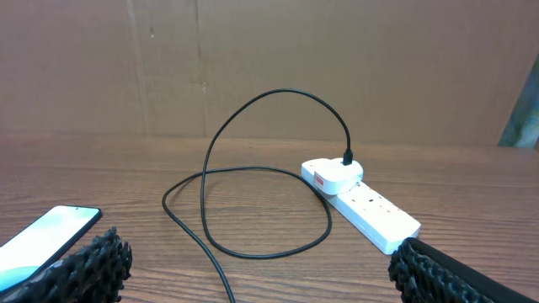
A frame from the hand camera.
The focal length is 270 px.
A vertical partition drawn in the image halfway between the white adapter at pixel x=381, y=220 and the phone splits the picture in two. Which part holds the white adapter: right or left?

right

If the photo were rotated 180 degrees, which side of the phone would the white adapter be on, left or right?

left

